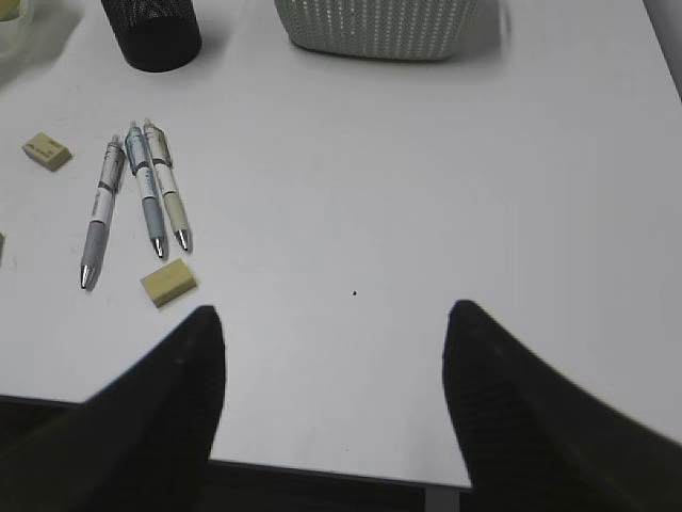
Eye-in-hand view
Right now, the pen holder at 155,32 is 415 millimeters from the gripper tips.
The remaining forward travel before the fingers are even with the basket at 373,26 is 384 millimeters.
For pointing at the basket at 373,26, the required shift in the wrist image is up.
The distance separating the pens at 147,196 from the fingertips is 310 millimeters.
With the gripper as reference, the basket at 373,26 sits to the right.
